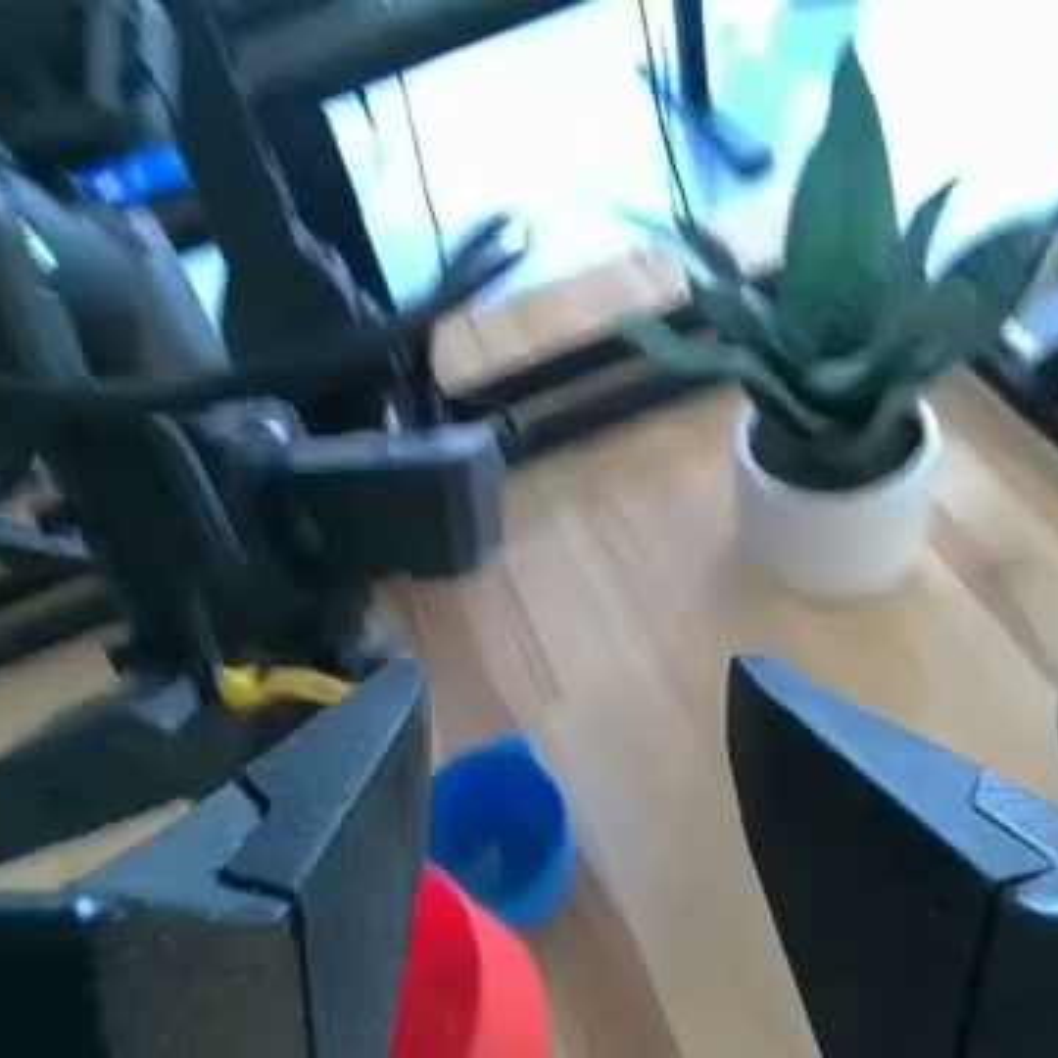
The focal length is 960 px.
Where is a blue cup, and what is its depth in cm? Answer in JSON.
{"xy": [498, 806], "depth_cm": 45.2}
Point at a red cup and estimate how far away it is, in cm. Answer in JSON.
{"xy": [471, 1003], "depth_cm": 24.1}
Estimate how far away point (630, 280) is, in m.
0.707
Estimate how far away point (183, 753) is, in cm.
18.9
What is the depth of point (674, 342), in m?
0.390
